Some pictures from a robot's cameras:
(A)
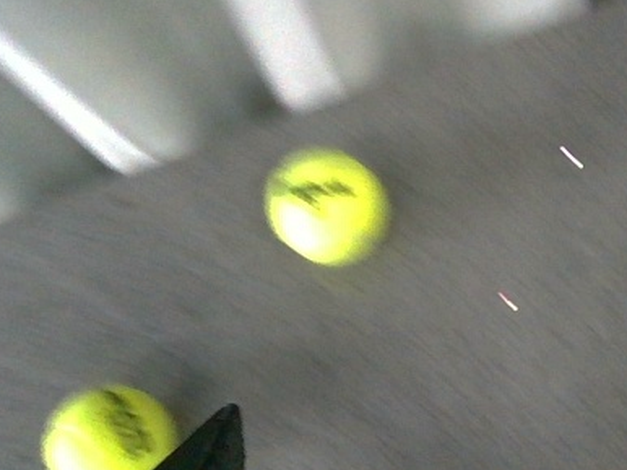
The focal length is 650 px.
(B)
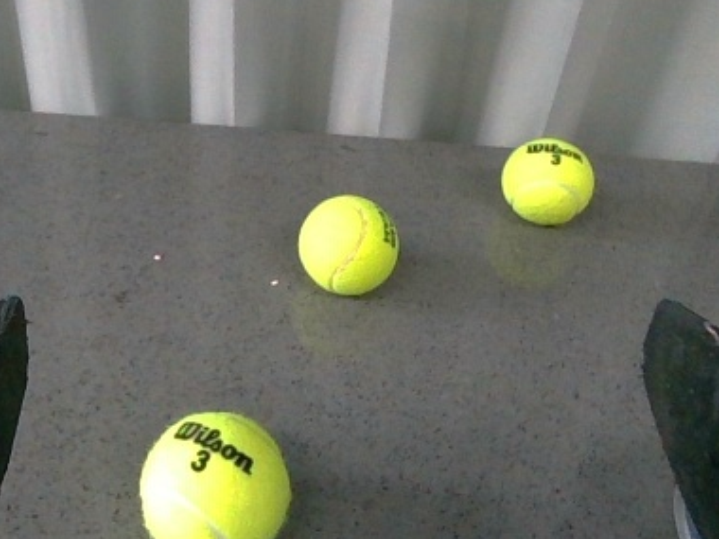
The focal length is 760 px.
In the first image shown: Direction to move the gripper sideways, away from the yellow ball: right.
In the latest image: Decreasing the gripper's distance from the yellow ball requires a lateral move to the left.
